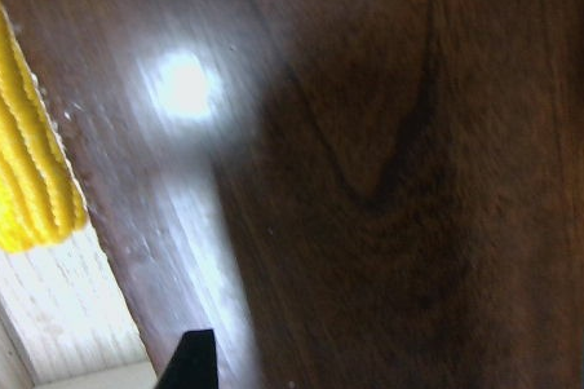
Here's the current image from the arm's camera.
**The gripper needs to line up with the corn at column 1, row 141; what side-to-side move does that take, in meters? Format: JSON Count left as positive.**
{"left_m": 0.166}

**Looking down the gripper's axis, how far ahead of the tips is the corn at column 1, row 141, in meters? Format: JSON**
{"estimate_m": 0.107}

